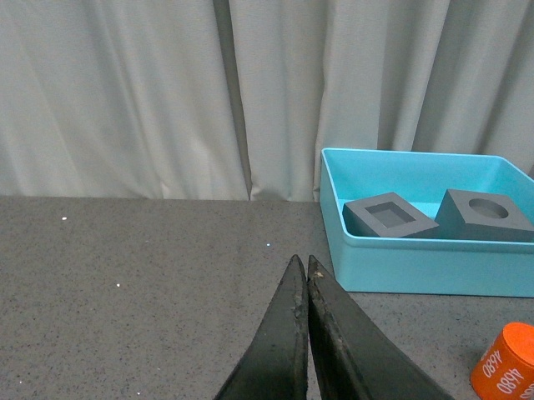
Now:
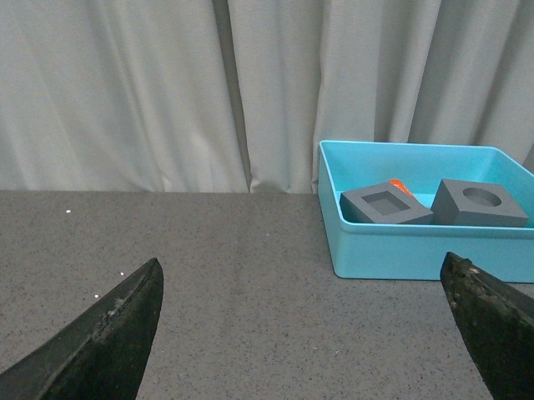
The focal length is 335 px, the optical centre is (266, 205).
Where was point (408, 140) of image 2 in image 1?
[412, 147]
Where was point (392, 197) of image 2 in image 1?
[396, 207]
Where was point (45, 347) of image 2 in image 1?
on the gripper
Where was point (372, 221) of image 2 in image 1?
[376, 234]
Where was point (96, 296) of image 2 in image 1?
[90, 309]
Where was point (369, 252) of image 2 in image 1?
[373, 266]
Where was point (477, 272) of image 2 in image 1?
on the gripper
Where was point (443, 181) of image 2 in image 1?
[448, 191]
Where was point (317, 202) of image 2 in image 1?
[319, 211]
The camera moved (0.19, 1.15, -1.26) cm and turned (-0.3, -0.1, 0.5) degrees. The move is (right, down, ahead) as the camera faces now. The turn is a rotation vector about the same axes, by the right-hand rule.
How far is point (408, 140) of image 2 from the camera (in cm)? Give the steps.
In image 1: (412, 147)
Lens distortion: small
Without the rotation = (412, 147) rotated by (0.3, 0.1, -0.5) degrees = (412, 144)
Shift in x = 412 - 408 = 4 px, too small to triangulate
Estimated depth ≈ 61.1 cm
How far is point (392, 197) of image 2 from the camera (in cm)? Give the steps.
In image 1: (396, 207)
Lens distortion: small
Without the rotation = (396, 207) rotated by (0.3, 0.1, -0.5) degrees = (397, 204)
Shift in y = 204 - 197 = 7 px, too small to triangulate
Estimated depth ≈ 48.0 cm
